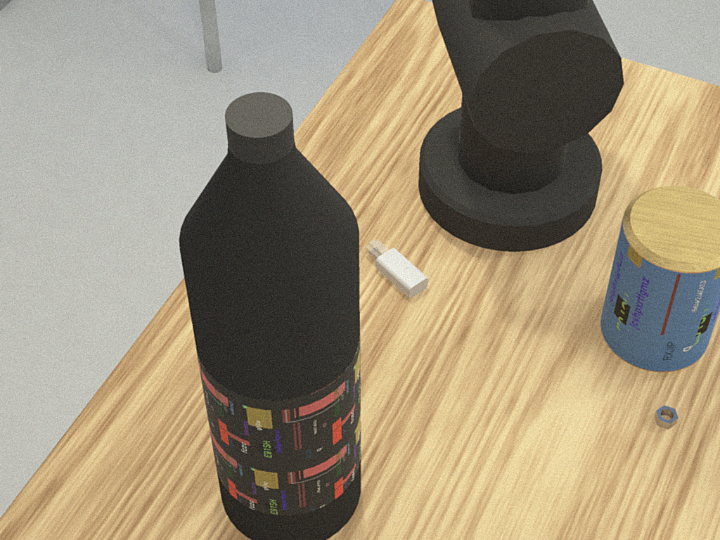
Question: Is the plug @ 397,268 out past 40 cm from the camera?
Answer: Yes.

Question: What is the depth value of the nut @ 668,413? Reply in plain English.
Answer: 82.4 cm or so.

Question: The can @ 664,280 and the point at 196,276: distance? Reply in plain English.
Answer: Just about 32.0 cm.

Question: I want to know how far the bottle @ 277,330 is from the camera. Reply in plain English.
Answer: Somewhere near 60.3 cm.

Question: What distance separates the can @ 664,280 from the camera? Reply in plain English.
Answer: Somewhere near 77.7 cm.

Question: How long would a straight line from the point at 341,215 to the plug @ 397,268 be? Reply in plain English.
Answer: About 29.4 cm apart.

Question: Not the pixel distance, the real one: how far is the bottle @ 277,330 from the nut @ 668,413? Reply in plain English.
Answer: My estimate is 33.3 cm.

